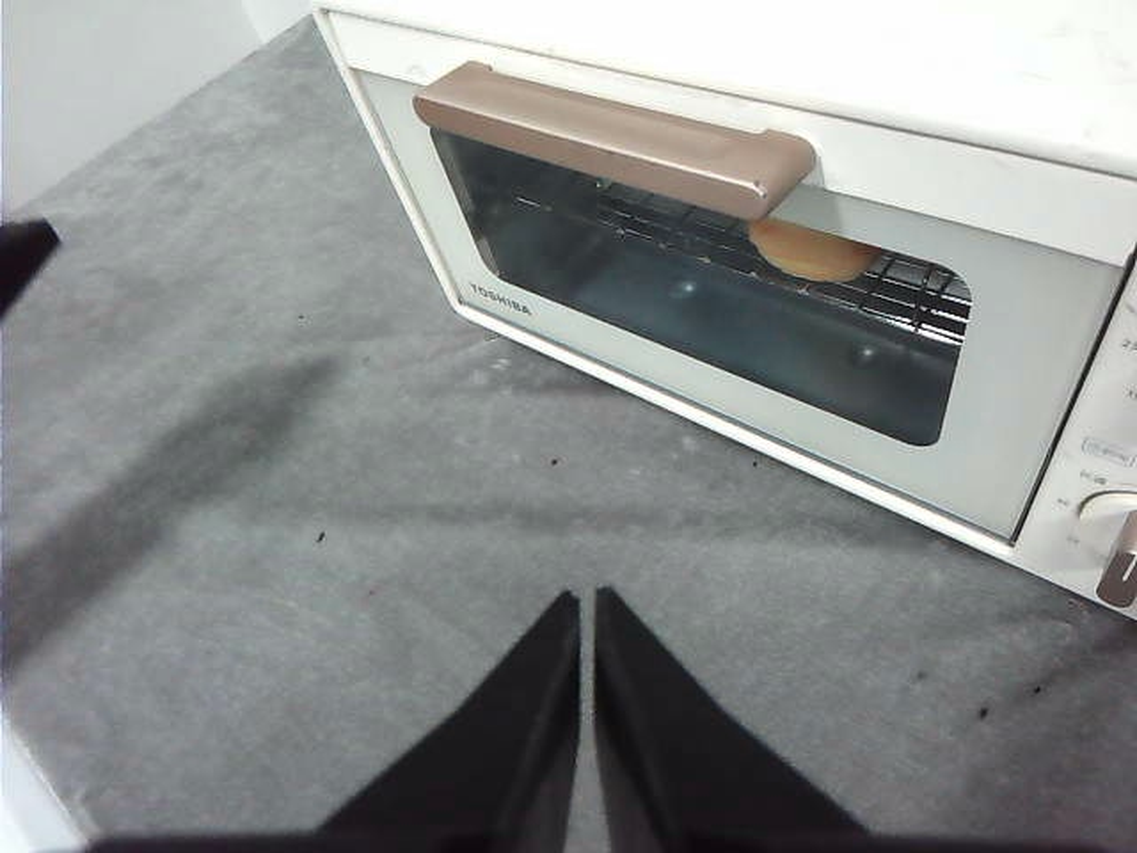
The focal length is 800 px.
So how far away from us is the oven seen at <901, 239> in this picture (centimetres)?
22.5 centimetres
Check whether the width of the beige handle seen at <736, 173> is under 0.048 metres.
yes
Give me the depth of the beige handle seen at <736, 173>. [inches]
8.3 inches
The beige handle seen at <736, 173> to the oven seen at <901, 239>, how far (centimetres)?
5.2 centimetres
